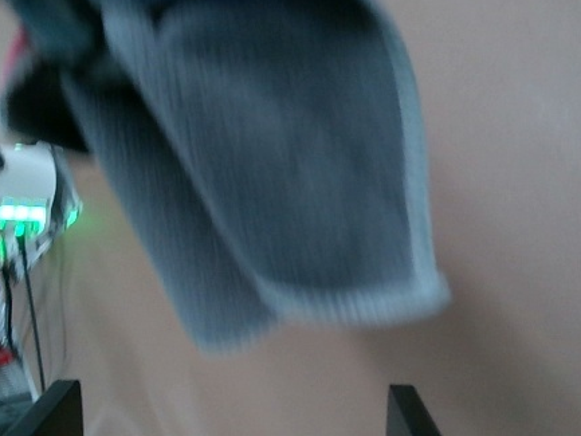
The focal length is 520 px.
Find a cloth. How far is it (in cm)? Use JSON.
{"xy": [258, 148], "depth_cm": 17.1}
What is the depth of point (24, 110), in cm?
18.9
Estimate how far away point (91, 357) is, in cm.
78.7
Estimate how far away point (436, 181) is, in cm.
53.1
